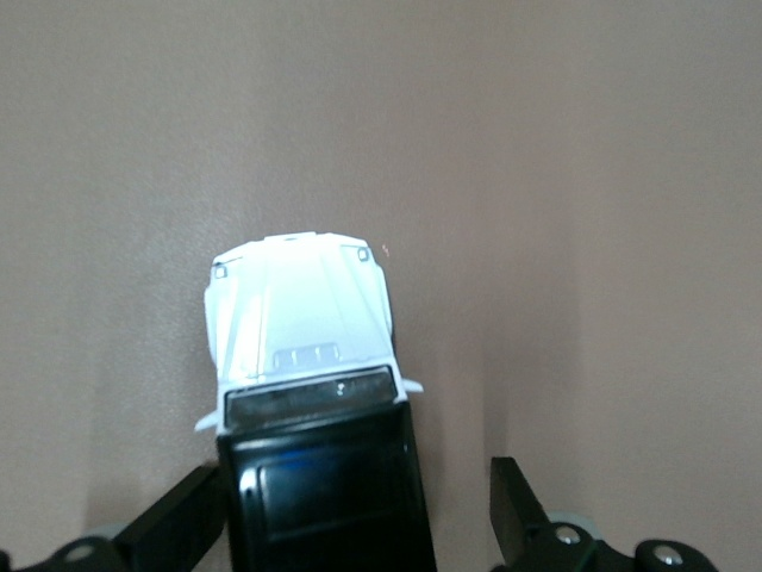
the jeep at [299, 328] lateral displacement - 14 mm to the left.
